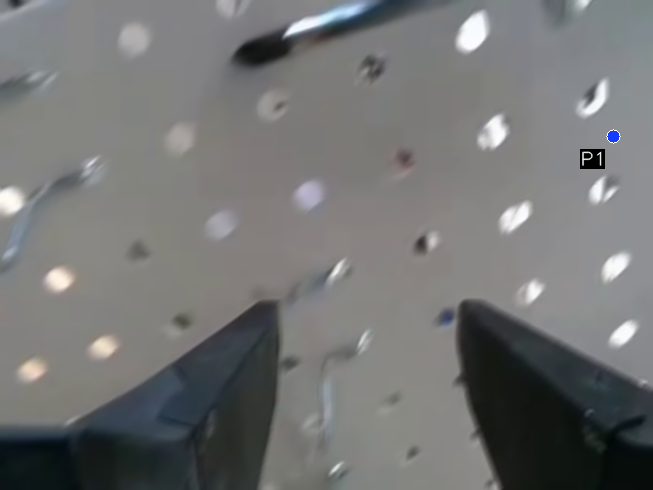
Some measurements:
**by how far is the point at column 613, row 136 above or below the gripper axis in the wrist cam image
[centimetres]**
up by 3.3cm

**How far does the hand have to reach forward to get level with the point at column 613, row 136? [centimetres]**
approximately 4.4cm

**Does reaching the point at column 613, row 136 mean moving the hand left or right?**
right

